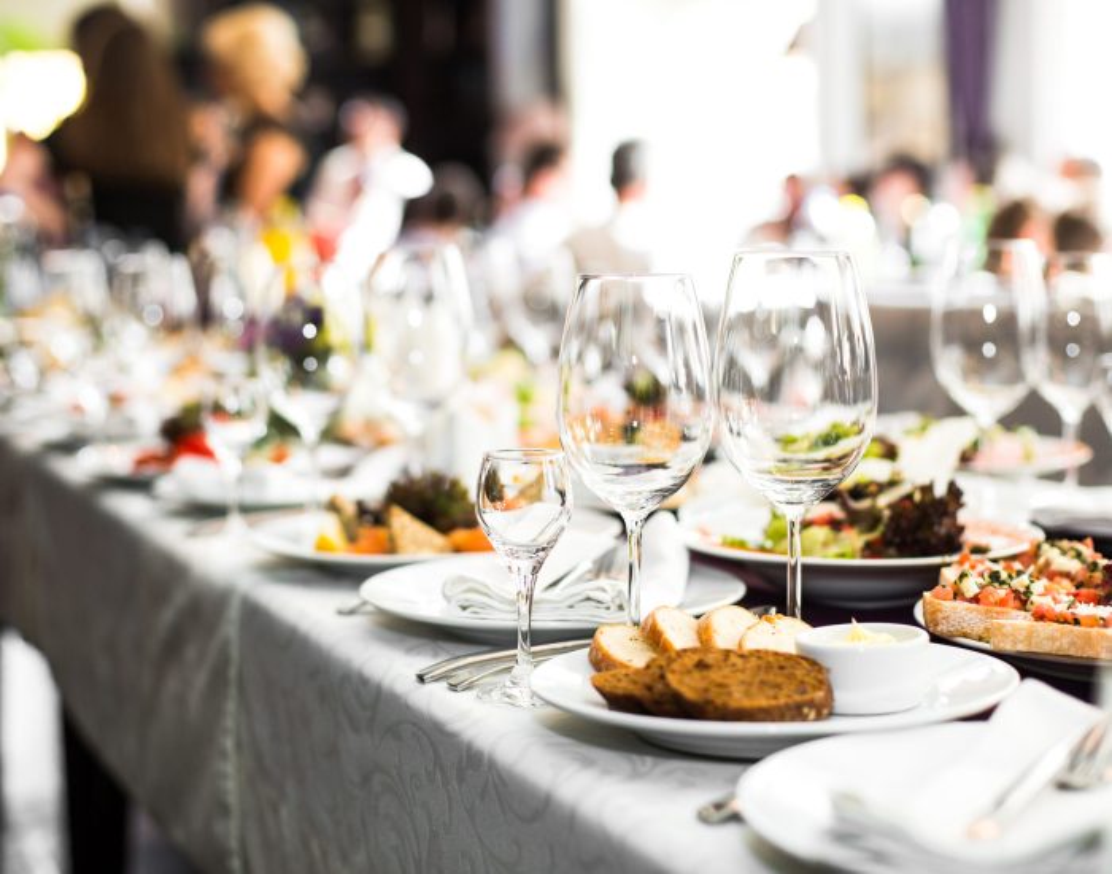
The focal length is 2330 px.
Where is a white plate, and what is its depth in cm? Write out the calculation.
Location: (761, 739)
Endpoints: (547, 701), (1019, 682)
Apparent size = √((1019 - 547)² + (701 - 682)²) = 472 px
Physical size ≈ 23.2 cm
Depth = focal length × physical size / apparent size = 2330 × 23.2 / 472 = 114.5 cm
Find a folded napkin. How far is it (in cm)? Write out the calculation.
Location: (586, 590)
Endpoints: (450, 603), (688, 561)
Apparent size = √((688 - 450)² + (603 - 561)²) = 242 px
Physical size ≈ 14.4 cm
Depth = focal length × physical size / apparent size = 2330 × 14.4 / 242 = 138.6 cm
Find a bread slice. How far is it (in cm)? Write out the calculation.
Location: (750, 685)
Endpoints: (664, 677), (833, 695)
Apparent size = √((833 - 664)² + (695 - 677)²) = 170 px
Physical size ≈ 8.2 cm
Depth = focal length × physical size / apparent size = 2330 × 8.2 / 170 = 112.4 cm
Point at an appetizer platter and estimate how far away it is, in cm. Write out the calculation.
Location: (747, 684)
Endpoints: (532, 679), (1009, 688)
Apparent size = √((1009 - 532)² + (688 - 679)²) = 477 px
Physical size ≈ 23.4 cm
Depth = focal length × physical size / apparent size = 2330 × 23.4 / 477 = 114.3 cm
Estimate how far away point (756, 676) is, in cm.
113.8
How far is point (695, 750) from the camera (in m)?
1.141
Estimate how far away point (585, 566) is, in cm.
140.5
